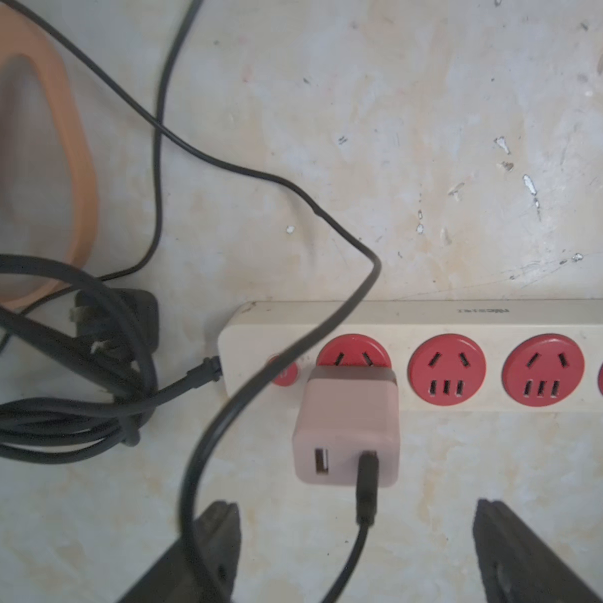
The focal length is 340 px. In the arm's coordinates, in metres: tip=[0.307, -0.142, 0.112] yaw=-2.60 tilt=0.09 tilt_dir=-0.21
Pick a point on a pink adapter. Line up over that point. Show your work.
Pink adapter: pixel (346, 423)
Spot straight below the gripper: (353, 422)
Error right in the image: about -0.003 m
Error up in the image: about -0.001 m
Image right, in the arm's axes = (cos(yaw), sin(yaw)) = (cos(-2.60), sin(-2.60)) = (-0.857, -0.516)
Image up, in the arm's axes = (-sin(yaw), cos(yaw)) = (0.516, -0.857)
Move = error right * image right + error up * image up = -0.003 * (-0.857, -0.516) + (-0.001) * (0.516, -0.857) = (0.002, 0.002) m
Target = tip + move = (0.307, -0.142) + (0.002, 0.002) = (0.309, -0.140) m
Distance to move = sqrt(0.002^2 + 0.002^2) = 0.003 m
Already lined up (within 0.02 m)? 0.003 < 0.02, so yes
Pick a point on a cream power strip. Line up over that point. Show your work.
Cream power strip: pixel (505, 318)
Spot straight below the gripper: (353, 422)
Error right in the image: about 0.069 m
Error up in the image: about 0.022 m
Image right, in the arm's axes = (cos(yaw), sin(yaw)) = (cos(-2.60), sin(-2.60)) = (-0.857, -0.516)
Image up, in the arm's axes = (-sin(yaw), cos(yaw)) = (0.516, -0.857)
Move = error right * image right + error up * image up = 0.069 * (-0.857, -0.516) + 0.022 * (0.516, -0.857) = (-0.048, -0.054) m
Target = tip + move = (0.307, -0.142) + (-0.048, -0.054) = (0.259, -0.196) m
Distance to move = sqrt((-0.048)^2 + (-0.054)^2) = 0.072 m
Already lined up (within 0.02 m)? 0.072 >= 0.02, so no
